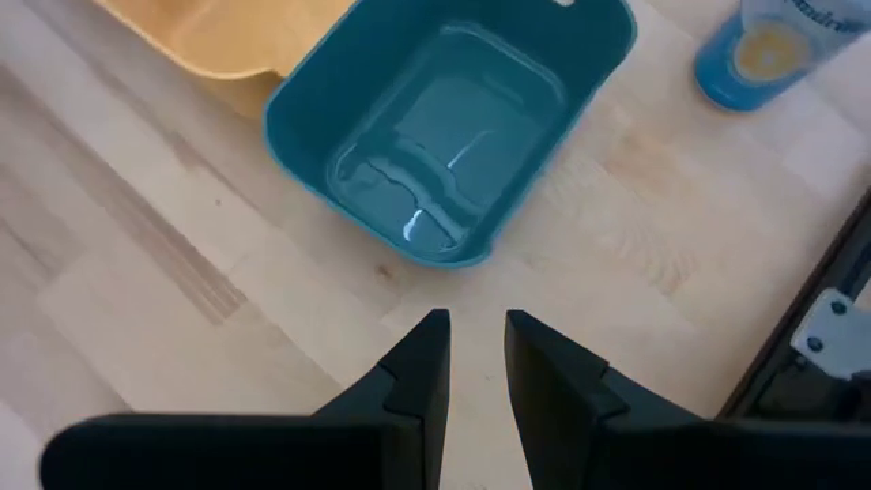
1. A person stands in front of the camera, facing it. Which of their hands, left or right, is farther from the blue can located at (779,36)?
right
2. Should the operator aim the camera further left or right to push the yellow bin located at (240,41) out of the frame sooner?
right
